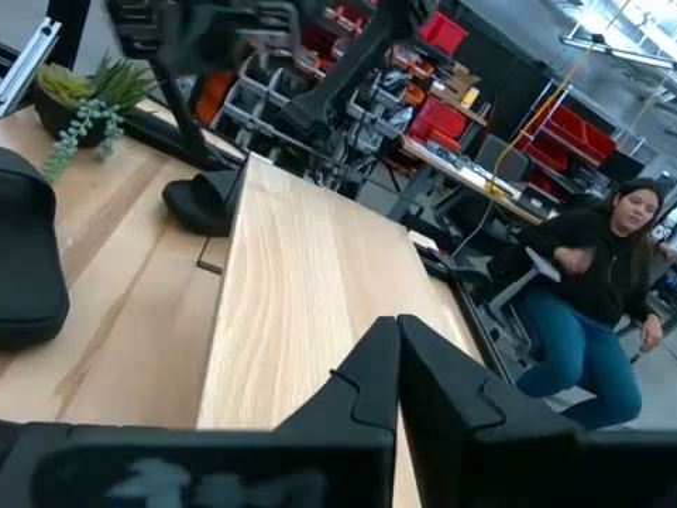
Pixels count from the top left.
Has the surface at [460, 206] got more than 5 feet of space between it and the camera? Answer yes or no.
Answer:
yes
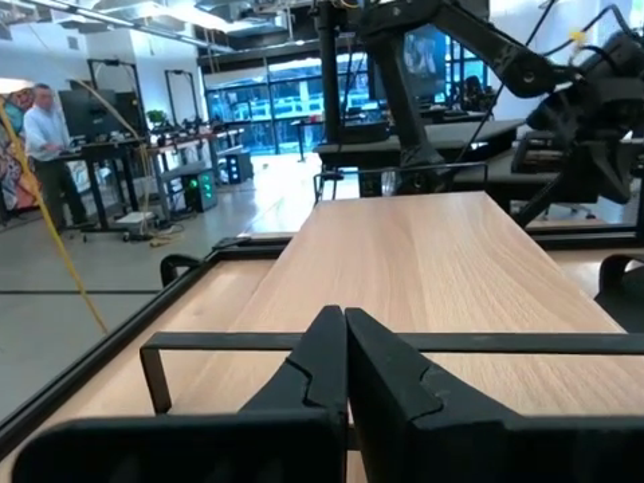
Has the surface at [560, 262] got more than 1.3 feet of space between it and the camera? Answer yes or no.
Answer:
yes
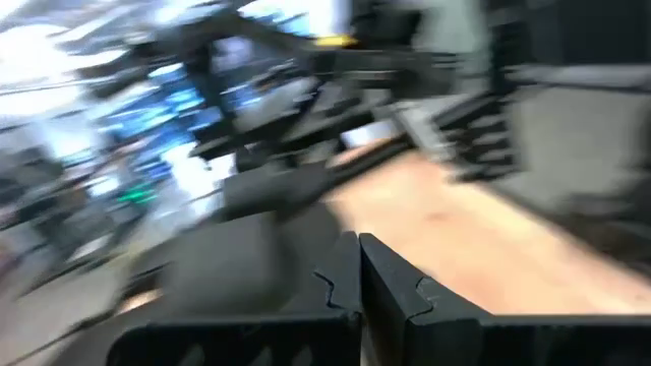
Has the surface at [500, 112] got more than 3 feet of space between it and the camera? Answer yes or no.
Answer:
no
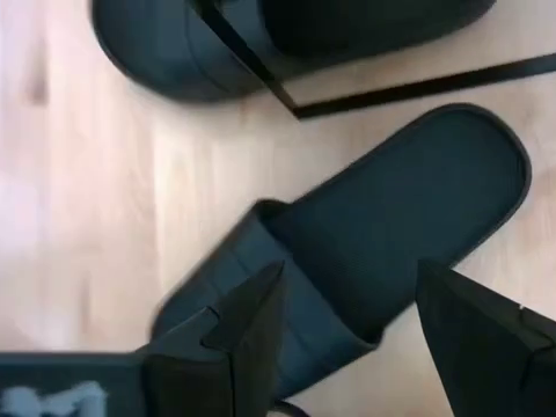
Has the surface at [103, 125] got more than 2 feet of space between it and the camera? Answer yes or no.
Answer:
no
